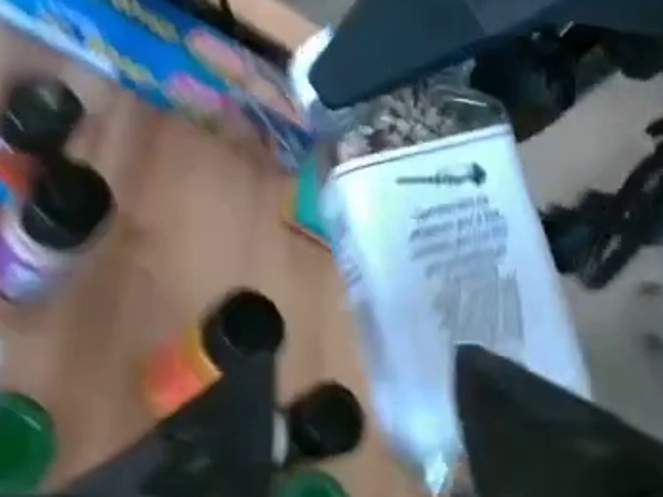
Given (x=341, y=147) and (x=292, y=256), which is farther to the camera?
(x=292, y=256)

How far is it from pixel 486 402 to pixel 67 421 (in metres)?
0.341

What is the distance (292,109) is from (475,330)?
45.2 centimetres

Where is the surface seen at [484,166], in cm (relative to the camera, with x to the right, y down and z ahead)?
(3.4, -1.8, 14.2)

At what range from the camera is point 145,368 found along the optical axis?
410mm

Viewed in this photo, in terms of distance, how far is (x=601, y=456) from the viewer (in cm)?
6.5

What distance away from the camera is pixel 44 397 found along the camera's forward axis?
0.363 m

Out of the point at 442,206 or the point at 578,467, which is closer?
the point at 578,467

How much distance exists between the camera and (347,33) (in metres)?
0.134

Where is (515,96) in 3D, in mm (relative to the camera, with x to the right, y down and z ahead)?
(56, -46, 192)

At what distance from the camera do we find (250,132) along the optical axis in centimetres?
56.3

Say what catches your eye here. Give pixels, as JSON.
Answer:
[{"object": "jar", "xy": [433, 277]}]

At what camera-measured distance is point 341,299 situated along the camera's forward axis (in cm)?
56.6

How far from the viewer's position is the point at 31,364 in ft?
1.201

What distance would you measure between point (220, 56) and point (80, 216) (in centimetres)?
26.3

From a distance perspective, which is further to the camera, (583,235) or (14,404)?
(583,235)

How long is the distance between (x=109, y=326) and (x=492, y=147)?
33.6 centimetres

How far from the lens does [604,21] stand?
0.136 m
